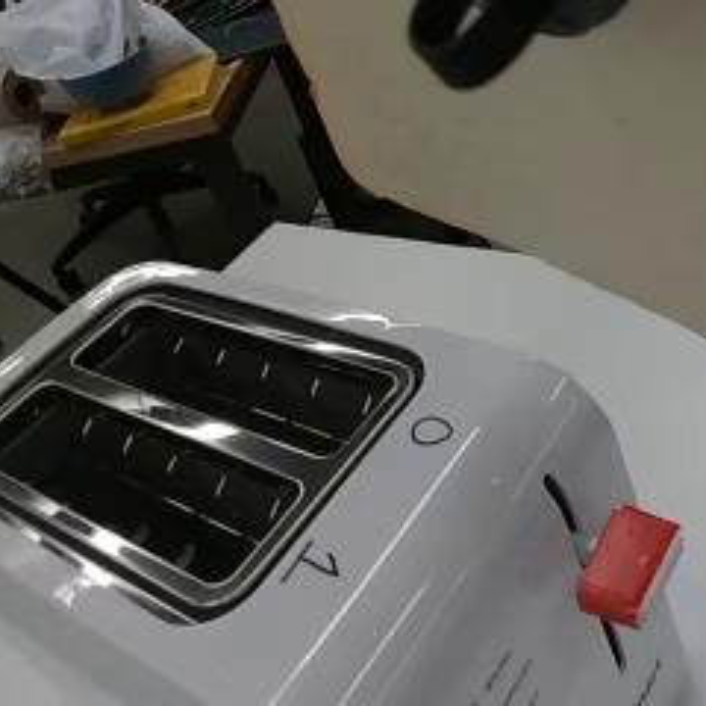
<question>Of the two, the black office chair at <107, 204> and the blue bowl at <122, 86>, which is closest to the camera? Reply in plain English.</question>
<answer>From the camera's viewpoint, the closer of the black office chair at <107, 204> and the blue bowl at <122, 86> is the blue bowl.</answer>
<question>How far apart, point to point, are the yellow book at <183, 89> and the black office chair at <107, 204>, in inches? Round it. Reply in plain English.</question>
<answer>Measured point to point, the yellow book at <183, 89> and the black office chair at <107, 204> are 52 inches apart.</answer>
